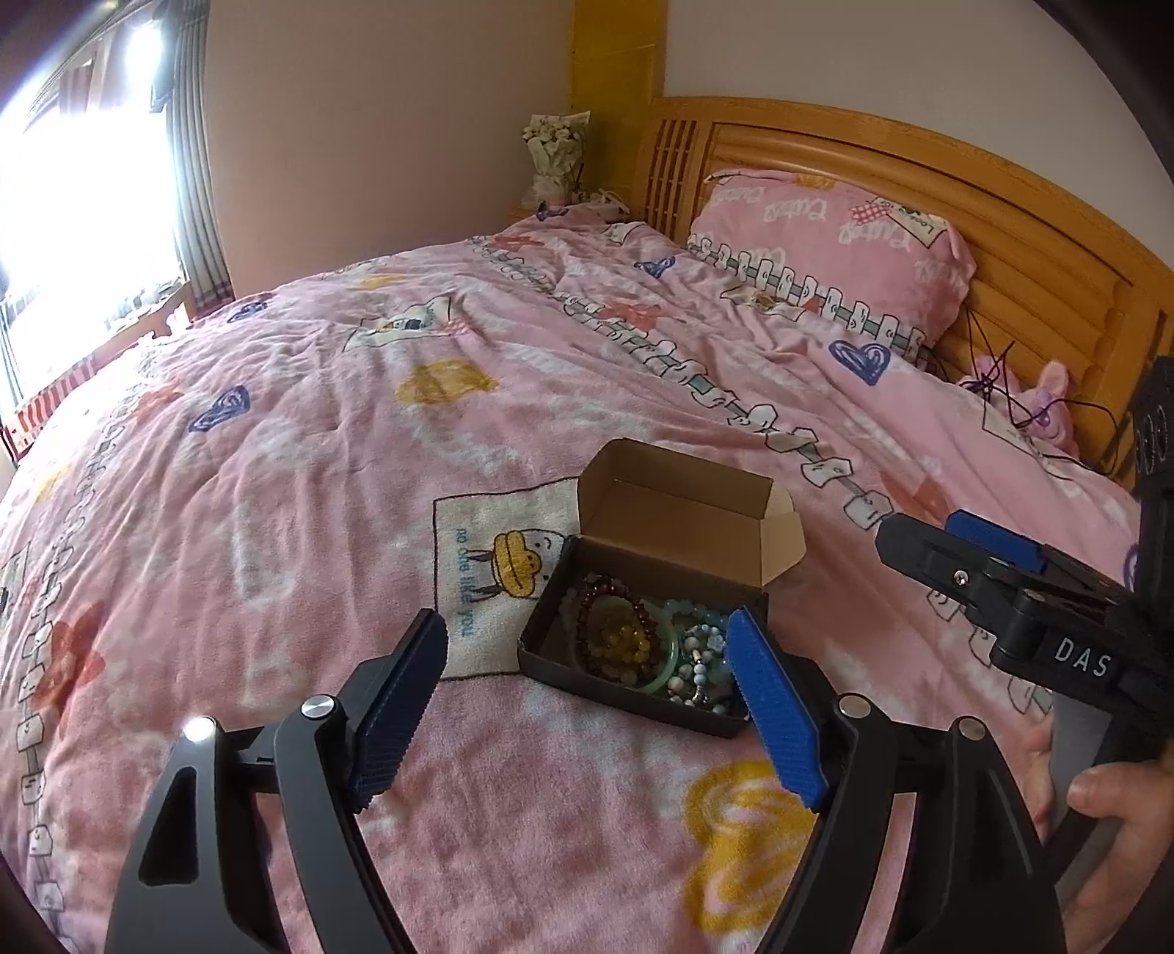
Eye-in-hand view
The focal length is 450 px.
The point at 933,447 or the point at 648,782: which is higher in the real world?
the point at 933,447
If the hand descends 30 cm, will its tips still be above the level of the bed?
no
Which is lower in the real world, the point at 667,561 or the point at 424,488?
the point at 424,488
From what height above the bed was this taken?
28.0 cm
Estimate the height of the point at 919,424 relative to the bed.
3.2 cm
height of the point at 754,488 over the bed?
1.8 cm
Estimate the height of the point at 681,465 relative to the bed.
2.1 cm
